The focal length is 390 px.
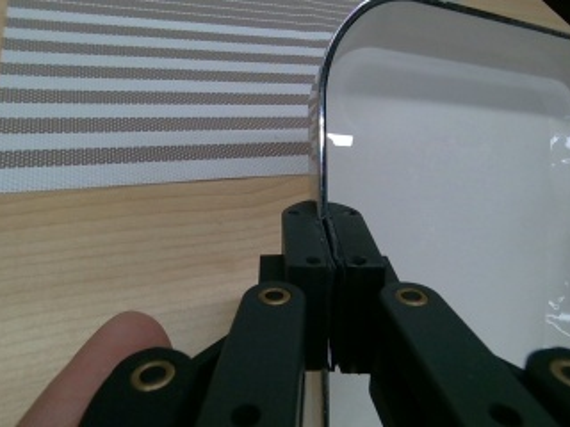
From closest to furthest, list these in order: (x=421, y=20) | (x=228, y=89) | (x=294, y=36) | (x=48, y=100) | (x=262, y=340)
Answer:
(x=262, y=340) < (x=421, y=20) < (x=48, y=100) < (x=228, y=89) < (x=294, y=36)

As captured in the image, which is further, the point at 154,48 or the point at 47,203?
the point at 154,48

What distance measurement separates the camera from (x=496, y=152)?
0.560 ft

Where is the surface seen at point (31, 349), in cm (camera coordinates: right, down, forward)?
(-9.5, 5.1, 14.2)

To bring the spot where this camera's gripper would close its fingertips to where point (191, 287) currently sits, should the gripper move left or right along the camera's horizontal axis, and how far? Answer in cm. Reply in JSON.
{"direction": "left", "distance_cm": 5.2}

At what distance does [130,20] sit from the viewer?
10.68 inches

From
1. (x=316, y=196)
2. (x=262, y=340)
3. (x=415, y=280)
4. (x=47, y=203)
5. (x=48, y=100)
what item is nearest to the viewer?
(x=262, y=340)

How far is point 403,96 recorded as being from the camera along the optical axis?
6.28 inches

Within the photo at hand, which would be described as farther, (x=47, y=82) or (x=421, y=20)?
(x=47, y=82)

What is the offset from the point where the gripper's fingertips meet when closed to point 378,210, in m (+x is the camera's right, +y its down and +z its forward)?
(0.026, -0.007, 0.036)

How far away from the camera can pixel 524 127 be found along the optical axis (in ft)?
0.571

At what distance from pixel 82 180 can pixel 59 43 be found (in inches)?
4.40

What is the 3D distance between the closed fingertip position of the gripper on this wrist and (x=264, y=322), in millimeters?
51

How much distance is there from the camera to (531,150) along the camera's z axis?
0.572ft

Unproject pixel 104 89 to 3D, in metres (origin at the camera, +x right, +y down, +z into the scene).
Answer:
(-0.106, -0.073, 0.225)

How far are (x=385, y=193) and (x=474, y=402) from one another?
0.110 metres

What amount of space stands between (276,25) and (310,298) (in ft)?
0.980

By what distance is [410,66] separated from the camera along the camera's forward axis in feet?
0.527

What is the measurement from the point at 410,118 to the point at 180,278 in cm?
12.2

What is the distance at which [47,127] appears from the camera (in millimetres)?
200

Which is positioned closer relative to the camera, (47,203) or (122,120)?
(47,203)

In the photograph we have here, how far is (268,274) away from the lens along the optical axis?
86mm

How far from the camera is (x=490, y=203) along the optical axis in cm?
16.8

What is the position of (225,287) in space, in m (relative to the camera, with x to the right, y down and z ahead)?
(-0.027, 0.034, 0.177)

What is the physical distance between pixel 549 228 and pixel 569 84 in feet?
0.221

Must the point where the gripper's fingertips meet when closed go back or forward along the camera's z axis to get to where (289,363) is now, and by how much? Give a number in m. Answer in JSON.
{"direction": "back", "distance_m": 0.057}

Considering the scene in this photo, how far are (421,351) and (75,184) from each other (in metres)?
0.181
